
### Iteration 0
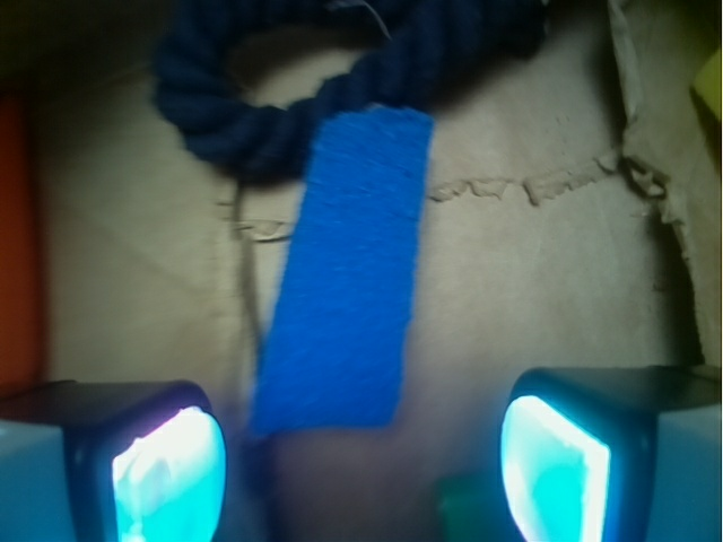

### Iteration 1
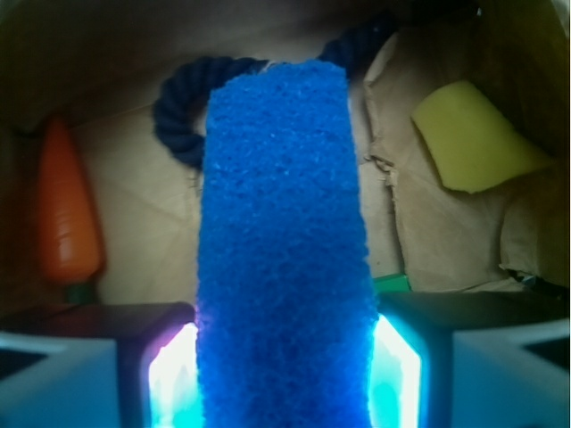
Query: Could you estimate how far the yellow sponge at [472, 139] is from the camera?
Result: about 13.2 cm
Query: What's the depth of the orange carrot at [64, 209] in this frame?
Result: about 15.3 cm
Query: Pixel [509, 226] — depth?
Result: about 14.7 cm
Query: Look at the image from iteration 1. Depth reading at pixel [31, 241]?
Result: about 14.9 cm
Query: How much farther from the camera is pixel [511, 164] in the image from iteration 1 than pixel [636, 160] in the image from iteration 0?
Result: 3.9 cm
